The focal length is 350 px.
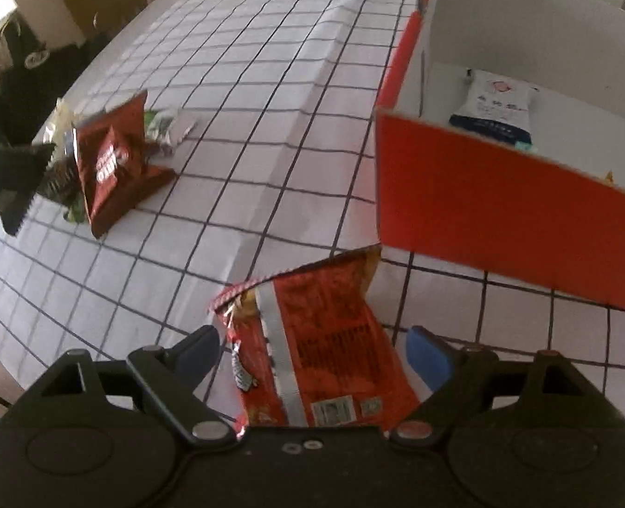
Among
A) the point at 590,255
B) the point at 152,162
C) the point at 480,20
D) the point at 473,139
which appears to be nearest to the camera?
the point at 473,139

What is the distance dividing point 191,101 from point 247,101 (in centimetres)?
6.4

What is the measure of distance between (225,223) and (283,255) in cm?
5.0

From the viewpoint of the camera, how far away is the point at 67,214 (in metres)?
0.25

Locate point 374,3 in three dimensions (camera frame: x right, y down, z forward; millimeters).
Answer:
(74, -306, 336)

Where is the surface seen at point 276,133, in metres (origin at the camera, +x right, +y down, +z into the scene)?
(-0.028, -0.093, 0.257)

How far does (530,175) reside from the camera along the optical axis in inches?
3.93

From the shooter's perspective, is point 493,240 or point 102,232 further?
point 102,232

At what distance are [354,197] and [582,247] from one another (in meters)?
0.14

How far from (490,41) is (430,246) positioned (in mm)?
198

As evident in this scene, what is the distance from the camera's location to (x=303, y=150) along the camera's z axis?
24.5cm

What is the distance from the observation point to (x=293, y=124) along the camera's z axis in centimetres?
25.8

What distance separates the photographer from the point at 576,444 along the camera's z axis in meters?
0.04

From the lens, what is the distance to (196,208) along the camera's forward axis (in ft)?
0.79

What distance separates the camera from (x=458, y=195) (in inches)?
5.10

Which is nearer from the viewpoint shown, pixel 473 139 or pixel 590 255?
pixel 473 139

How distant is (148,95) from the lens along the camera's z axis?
32.4 cm

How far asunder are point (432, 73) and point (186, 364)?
0.29m

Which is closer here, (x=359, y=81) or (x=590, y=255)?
(x=590, y=255)

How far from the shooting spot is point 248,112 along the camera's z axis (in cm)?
27.5

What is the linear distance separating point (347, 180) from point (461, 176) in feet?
0.38

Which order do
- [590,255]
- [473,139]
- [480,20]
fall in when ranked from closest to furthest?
[473,139] < [590,255] < [480,20]

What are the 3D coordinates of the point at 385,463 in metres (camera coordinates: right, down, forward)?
(0.012, 0.035, 0.049)
